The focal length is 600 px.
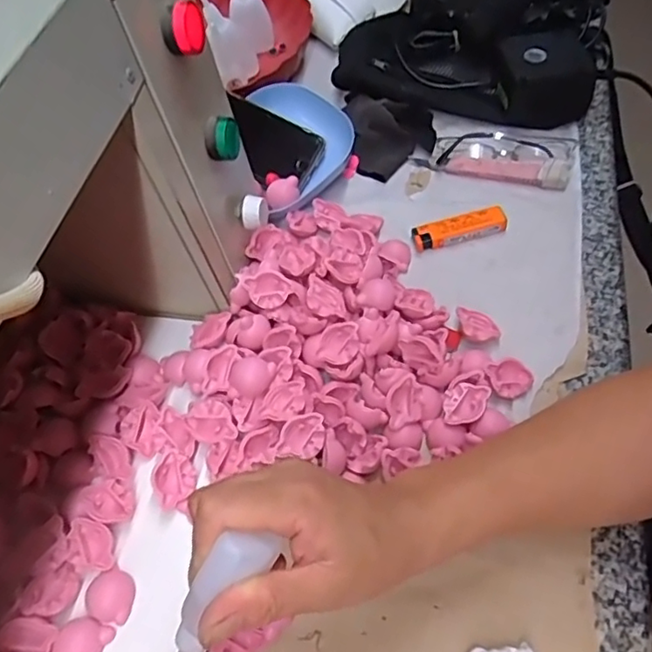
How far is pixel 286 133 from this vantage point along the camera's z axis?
57.9cm

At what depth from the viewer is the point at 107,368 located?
17.74 inches

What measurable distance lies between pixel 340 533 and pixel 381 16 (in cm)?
61.1

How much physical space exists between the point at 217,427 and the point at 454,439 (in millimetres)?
162

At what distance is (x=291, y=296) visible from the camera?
462mm

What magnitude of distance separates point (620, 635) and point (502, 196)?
0.358 metres

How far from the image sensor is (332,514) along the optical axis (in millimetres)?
274

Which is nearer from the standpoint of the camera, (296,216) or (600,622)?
(600,622)

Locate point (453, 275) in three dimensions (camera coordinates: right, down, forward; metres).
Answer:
(0.107, -0.042, 0.489)

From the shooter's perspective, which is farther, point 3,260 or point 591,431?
point 591,431

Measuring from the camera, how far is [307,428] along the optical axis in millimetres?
404

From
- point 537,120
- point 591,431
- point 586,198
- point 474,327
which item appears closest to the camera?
point 591,431

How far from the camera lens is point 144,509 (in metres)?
0.403

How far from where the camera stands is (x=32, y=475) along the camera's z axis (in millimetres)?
410

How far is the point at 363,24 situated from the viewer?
678 mm

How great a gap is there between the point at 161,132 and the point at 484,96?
0.371 m

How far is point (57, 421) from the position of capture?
0.434 m

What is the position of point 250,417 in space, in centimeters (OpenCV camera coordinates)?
(-5.1, 6.4, 42.1)

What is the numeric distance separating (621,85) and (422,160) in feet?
0.702

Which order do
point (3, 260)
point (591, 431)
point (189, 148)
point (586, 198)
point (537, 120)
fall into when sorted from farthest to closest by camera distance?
point (537, 120), point (586, 198), point (189, 148), point (591, 431), point (3, 260)

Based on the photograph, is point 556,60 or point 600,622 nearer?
point 600,622

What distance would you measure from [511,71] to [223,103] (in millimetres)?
291

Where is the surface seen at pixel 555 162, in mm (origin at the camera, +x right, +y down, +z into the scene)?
(208, -147, 525)
